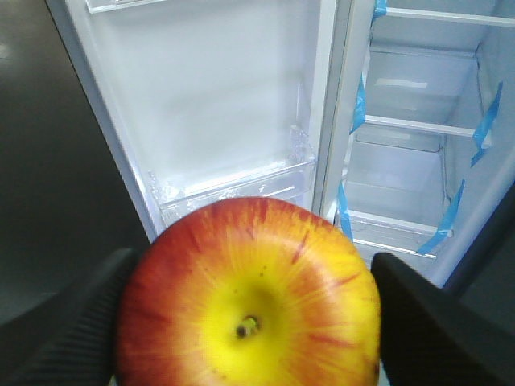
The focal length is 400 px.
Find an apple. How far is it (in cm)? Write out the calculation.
Pixel: (251, 293)
Opposite edges: (124, 291), (376, 291)
Size in pixels = 376 - 124 = 252 px
Real size ≈ 6.2 cm
Depth = focal length × real size / size in pixels = 400 × 6.2 / 252 = 9.8 cm
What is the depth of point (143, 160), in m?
0.616
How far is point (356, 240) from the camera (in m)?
1.078
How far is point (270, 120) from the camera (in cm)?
67.4
